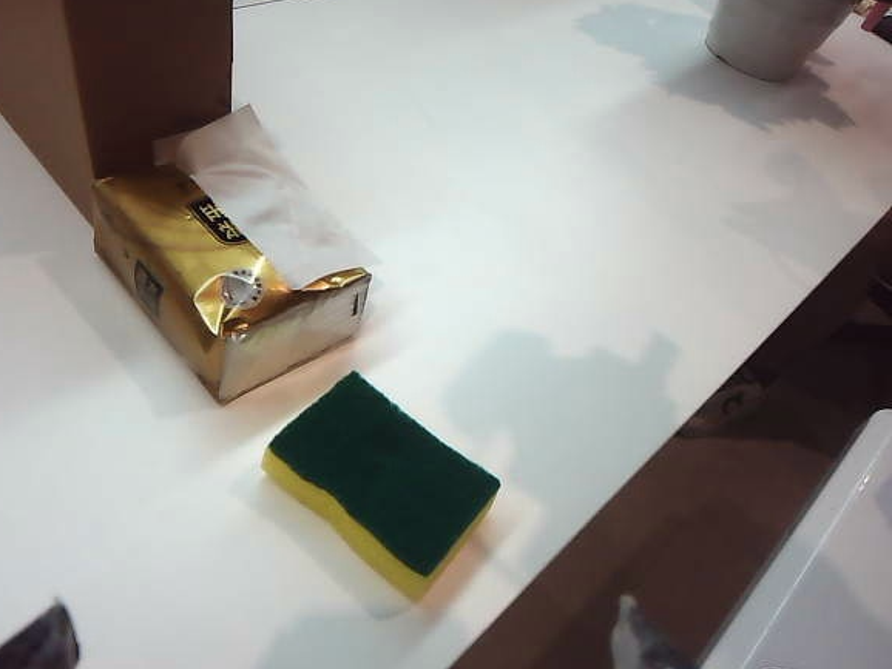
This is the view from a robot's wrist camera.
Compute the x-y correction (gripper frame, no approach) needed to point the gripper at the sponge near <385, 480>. left 0.2 in, down 5.8 in
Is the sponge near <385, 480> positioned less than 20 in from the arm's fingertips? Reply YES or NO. YES
